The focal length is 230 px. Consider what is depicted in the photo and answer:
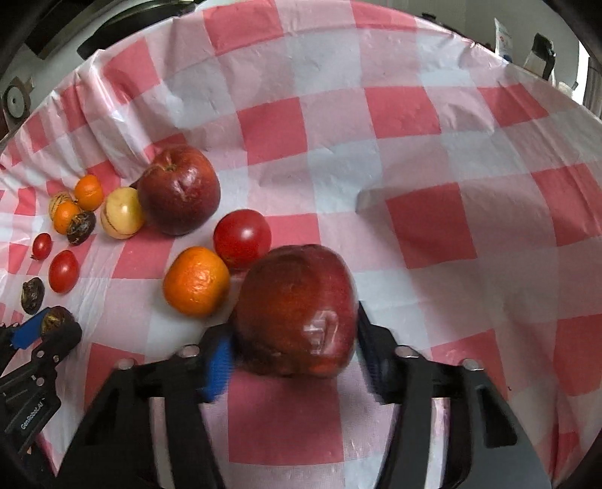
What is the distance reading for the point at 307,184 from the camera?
18.6cm

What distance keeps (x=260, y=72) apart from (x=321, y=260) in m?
0.161

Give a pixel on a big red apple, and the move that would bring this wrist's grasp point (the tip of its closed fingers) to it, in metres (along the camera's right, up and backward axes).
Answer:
(297, 309), offset (-0.003, 0.015, 0.048)

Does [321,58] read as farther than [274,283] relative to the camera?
Yes

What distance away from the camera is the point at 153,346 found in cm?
11.2

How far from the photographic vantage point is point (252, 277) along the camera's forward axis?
0.095 m

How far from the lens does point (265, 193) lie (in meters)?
0.190

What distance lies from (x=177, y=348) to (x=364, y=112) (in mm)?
217

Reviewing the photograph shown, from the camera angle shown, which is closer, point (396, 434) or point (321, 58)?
point (396, 434)

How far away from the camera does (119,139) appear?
162mm

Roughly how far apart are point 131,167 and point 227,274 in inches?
7.83

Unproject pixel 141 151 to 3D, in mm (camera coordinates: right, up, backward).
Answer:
(-168, 103, -183)

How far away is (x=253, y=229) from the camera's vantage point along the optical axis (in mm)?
128

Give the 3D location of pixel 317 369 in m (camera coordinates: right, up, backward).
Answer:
(0.006, -0.044, -0.077)

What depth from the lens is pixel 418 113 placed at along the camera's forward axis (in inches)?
5.80

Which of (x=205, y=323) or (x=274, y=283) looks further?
(x=205, y=323)

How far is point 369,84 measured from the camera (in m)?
0.154

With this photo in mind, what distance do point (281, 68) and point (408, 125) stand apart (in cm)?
11.2

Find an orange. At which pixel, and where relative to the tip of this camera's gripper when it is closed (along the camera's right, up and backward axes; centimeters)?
(196, 280), offset (-5.4, 2.1, 2.2)
